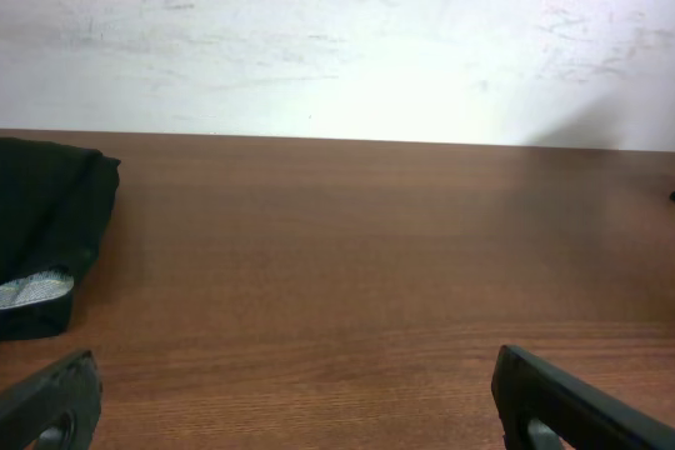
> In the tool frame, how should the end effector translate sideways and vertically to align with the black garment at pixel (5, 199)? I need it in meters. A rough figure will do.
0.23 left, 0.05 down
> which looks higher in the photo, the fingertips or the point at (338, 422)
the fingertips
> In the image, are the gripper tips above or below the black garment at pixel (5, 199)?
below
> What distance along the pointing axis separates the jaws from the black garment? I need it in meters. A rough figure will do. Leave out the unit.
0.22
